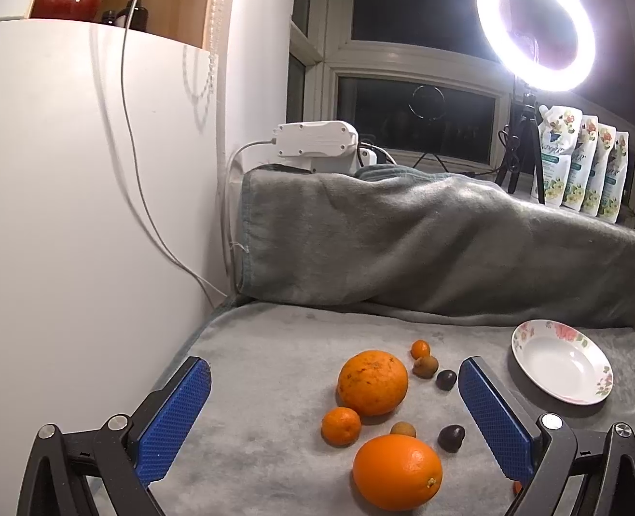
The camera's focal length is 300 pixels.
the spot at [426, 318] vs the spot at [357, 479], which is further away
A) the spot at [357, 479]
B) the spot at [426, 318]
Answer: B
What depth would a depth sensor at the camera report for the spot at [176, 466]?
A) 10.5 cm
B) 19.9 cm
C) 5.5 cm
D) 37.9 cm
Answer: B
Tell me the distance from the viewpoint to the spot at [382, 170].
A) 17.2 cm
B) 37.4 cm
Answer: B
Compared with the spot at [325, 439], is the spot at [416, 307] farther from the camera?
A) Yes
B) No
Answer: A
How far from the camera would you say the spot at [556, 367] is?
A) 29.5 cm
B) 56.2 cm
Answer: A
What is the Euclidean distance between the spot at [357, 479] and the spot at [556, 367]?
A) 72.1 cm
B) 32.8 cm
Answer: B
